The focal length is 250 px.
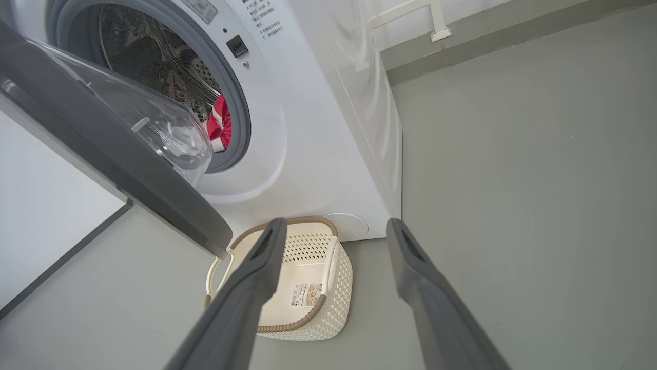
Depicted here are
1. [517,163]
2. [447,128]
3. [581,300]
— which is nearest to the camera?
[581,300]

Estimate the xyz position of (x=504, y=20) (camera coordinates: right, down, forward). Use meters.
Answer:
(0.627, -0.654, 0.847)

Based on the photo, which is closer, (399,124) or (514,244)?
(514,244)

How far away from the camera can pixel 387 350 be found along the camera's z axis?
1.389ft

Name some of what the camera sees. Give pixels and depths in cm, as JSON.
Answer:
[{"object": "basket", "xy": [303, 279], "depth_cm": 60.2}, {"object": "clothes", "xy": [220, 123], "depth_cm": 49.6}]

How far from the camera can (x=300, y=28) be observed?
270 millimetres

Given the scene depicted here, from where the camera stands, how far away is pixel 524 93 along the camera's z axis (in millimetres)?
667

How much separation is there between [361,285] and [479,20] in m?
1.10

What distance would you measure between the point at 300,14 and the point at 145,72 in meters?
0.55

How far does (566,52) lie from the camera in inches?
27.12

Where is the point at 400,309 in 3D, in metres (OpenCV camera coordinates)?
(0.134, 0.189, 0.458)

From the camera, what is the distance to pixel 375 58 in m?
0.60

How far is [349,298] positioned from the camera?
19.61 inches

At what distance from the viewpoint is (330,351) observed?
0.47m

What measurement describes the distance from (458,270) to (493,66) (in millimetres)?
753

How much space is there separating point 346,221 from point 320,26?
33.4 centimetres

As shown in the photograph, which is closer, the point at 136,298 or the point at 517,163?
the point at 517,163

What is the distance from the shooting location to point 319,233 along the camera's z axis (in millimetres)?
544
